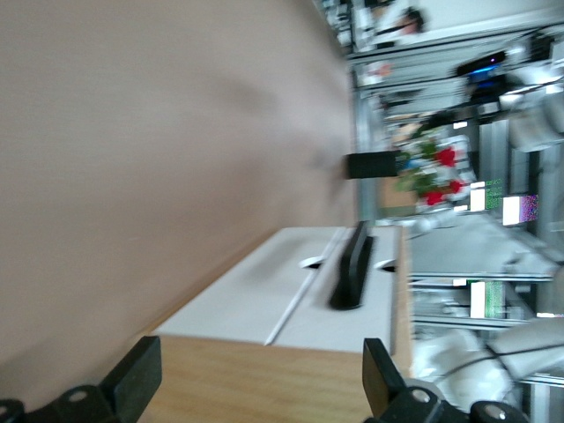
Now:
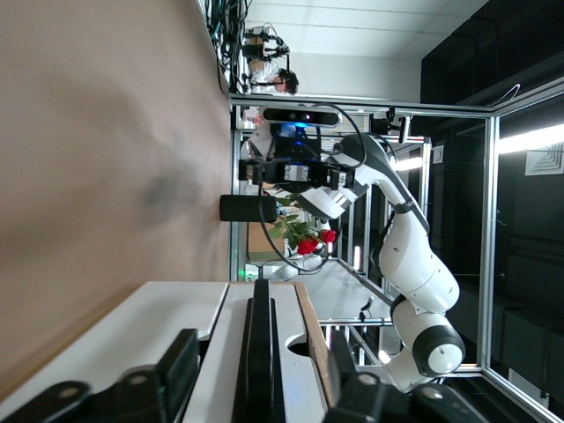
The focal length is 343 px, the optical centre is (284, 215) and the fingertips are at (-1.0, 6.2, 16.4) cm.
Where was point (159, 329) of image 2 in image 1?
[289, 256]
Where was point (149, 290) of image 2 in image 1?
[284, 233]
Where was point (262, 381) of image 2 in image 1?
[345, 279]
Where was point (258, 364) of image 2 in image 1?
[344, 270]
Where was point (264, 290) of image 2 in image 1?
[360, 226]
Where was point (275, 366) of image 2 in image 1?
[361, 274]
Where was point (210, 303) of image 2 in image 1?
[325, 240]
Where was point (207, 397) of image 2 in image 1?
[317, 289]
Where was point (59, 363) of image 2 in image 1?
[230, 274]
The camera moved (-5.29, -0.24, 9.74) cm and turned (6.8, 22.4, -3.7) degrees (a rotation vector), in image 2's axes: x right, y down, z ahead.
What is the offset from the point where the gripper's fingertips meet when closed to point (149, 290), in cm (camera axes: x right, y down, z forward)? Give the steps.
Match in image 1: (284, 233)
Lens distortion: small
Without the rotation = (284, 233) rotated by (-6.8, -22.4, 3.7) degrees = (139, 273)
Disparity in y = 273 - 290 = -17 px
Pixels from centre = 273 - 215 = 58 px
Depth = (focal length * move down - pixels from centre * move ahead) / disparity = (343 * (-0.24) - 58 * 9.74) / (-17) = (-82.32 - 564.92) / (-17) = -647.24 / (-17) = 38.1 cm
Right of the camera ~ -15.2 cm
Down from the camera ~ 8.4 cm
From the fingertips = (right, down, depth) - fingertips = (-15.2, 8.4, 38.1) - (-1.0, 6.2, 16.4) = (-14.2, 2.2, 21.7) cm
Is that point where the fingertips would close? no
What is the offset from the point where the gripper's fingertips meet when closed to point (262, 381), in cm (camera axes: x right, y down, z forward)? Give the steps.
Match in image 1: (345, 279)
Lens distortion: small
Without the rotation = (345, 279) rotated by (-6.8, -22.4, 3.7) degrees = (203, 323)
Disparity in x = 203 - 262 = -59 px
Pixels from centre = 203 - 284 = -81 px
Depth = (focal length * move right - pixels from centre * move ahead) / disparity = (343 * (-5.29) - (-81) * 9.74) / (-59) = (-1814.47 - (-788.94)) / (-59) = -1025.53 / (-59) = 17.4 cm
Right of the camera = (x - centre x) * depth / focal length = (262 - 284) * 17.4 / 343 = -1.1 cm
Down from the camera = (y - centre y) * depth / focal length = (381 - 215) * 17.4 / 343 = 8.4 cm
From the fingertips = (right, down, depth) - fingertips = (-1.1, 8.4, 17.4) - (-1.0, 6.2, 16.4) = (-0.1, 2.2, 1.0) cm
Is that point where the fingertips would close? no
